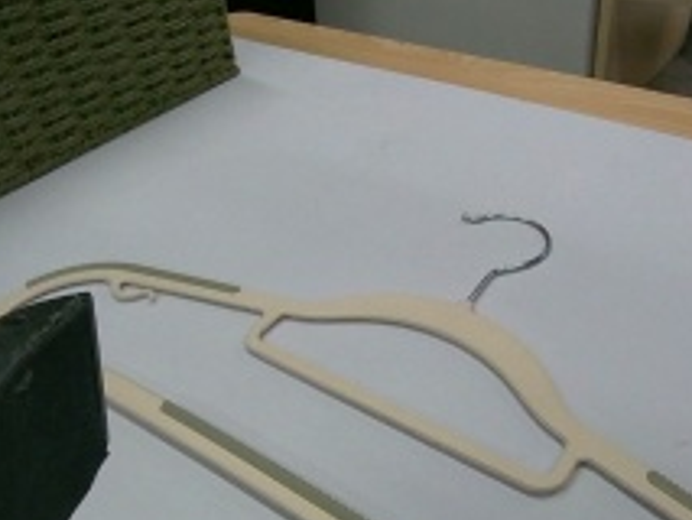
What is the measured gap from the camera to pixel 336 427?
28.0 cm

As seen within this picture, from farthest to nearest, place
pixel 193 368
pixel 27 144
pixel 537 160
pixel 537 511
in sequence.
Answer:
pixel 27 144
pixel 537 160
pixel 193 368
pixel 537 511

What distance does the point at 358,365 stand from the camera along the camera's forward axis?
1.003 feet

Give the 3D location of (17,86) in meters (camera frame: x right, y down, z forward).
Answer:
(-0.204, -0.108, 0.443)

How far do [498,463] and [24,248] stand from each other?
0.295m

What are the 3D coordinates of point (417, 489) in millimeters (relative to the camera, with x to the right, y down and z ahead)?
(26, 83, 253)

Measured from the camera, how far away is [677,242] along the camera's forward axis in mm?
348

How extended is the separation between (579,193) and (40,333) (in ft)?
1.168

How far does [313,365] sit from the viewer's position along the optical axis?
1.008ft

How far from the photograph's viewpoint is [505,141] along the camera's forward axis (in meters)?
0.445

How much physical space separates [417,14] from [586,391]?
5.175 ft

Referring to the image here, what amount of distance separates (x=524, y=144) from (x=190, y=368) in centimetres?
24.9

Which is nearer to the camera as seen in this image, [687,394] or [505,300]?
[687,394]

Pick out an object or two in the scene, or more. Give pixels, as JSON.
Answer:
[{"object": "flat hanger", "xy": [401, 375]}]

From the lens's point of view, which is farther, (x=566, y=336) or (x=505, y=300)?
(x=505, y=300)

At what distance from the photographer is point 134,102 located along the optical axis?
1.667 ft

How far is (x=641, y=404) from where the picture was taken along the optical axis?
0.891 ft

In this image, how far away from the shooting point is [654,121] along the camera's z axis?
48.3cm
